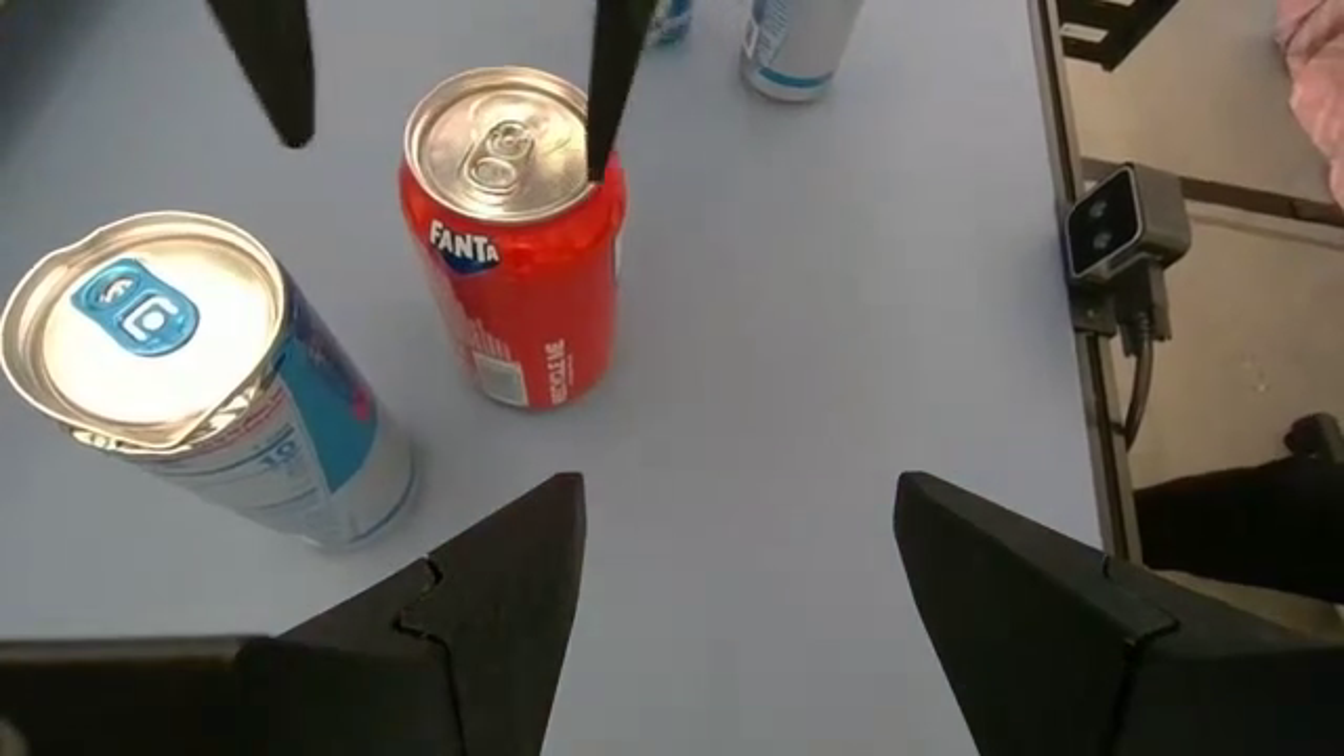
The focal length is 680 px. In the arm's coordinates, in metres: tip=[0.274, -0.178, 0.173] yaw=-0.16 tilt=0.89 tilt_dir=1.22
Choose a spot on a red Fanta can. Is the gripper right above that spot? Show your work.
Red Fanta can: at (515, 274)
Spot straight below the gripper: (609, 652)
Error right in the picture ~ -0.043 m
Error up in the picture ~ 0.075 m
Picture right, in the arm's axes = (cos(yaw), sin(yaw)) = (cos(-0.16), sin(-0.16)) = (0.987, -0.159)
Picture up, in the arm's axes = (-sin(yaw), cos(yaw)) = (0.159, 0.987)
Move = error right * picture right + error up * picture up = -0.043 * (0.987, -0.159) + 0.075 * (0.159, 0.987) = (-0.031, 0.081) m
New position = tip + move = (0.274, -0.178) + (-0.031, 0.081) = (0.243, -0.097) m
Length of the move = sqrt((-0.031)**2 + 0.081**2) = 0.087 m
Lined up (within 0.02 m)? 0.087 >= 0.02, so no
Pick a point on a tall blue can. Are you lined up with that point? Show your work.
Tall blue can: at (181, 389)
Spot straight below the gripper: (609, 652)
Error right in the picture ~ -0.100 m
Error up in the picture ~ 0.025 m
Picture right, in the arm's axes = (cos(yaw), sin(yaw)) = (cos(-0.16), sin(-0.16)) = (0.987, -0.159)
Picture up, in the arm's axes = (-sin(yaw), cos(yaw)) = (0.159, 0.987)
Move = error right * picture right + error up * picture up = -0.100 * (0.987, -0.159) + 0.025 * (0.159, 0.987) = (-0.095, 0.041) m
New position = tip + move = (0.274, -0.178) + (-0.095, 0.041) = (0.179, -0.137) m
Length of the move = sqrt((-0.095)**2 + 0.041**2) = 0.103 m
Lined up (within 0.02 m)? 0.103 >= 0.02, so no
